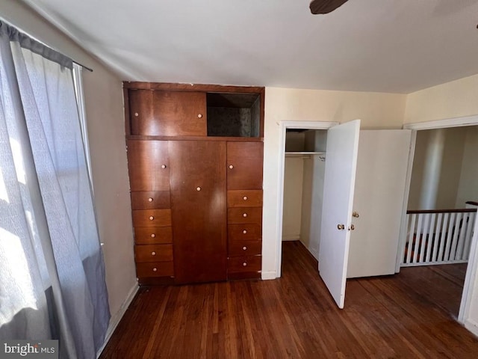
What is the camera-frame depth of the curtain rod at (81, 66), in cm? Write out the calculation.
Opposite edges: (72, 61), (93, 71)
True span across the view ~ 16.4 cm
Span in pixels = sqrt((93 - 72)**2 + (71 - 61)**2) = 23 px
Focal length ~ 190 px
Distance from the camera = focal length * true span / span in pixels = 190 * 16.4 / 23 = 135.5 cm
